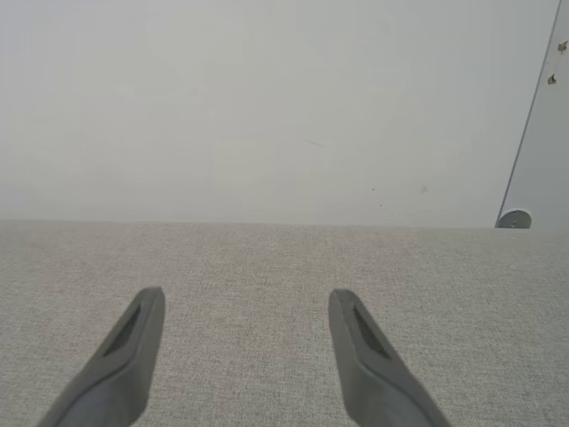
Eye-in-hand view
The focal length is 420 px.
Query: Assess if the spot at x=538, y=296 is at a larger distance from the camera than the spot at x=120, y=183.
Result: Nope
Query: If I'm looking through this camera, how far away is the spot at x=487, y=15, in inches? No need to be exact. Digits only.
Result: 20
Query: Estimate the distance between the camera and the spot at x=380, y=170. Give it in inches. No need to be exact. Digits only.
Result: 23
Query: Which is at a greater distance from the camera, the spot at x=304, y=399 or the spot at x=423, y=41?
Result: spot at x=423, y=41
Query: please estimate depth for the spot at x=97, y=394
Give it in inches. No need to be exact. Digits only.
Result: 3
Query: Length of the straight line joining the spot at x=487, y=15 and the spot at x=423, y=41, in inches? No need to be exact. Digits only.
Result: 3
